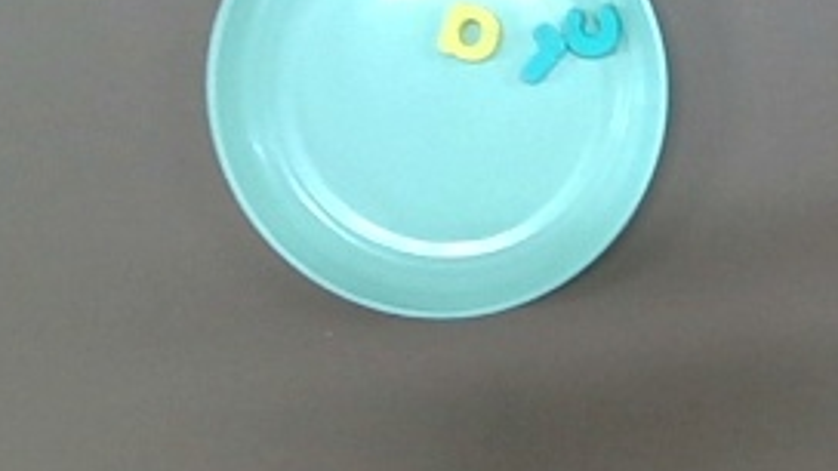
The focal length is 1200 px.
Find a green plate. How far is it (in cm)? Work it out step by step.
Location: (435, 106)
Edges: (207, 87), (667, 87)
Size in pixels = 667 - 207 = 460 px
True size ~ 19.7 cm
Distance = focal length * true size / size in pixels = 1200 * 19.7 / 460 = 51.4 cm
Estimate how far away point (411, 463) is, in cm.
55.3
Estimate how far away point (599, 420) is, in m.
0.547
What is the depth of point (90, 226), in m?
0.549
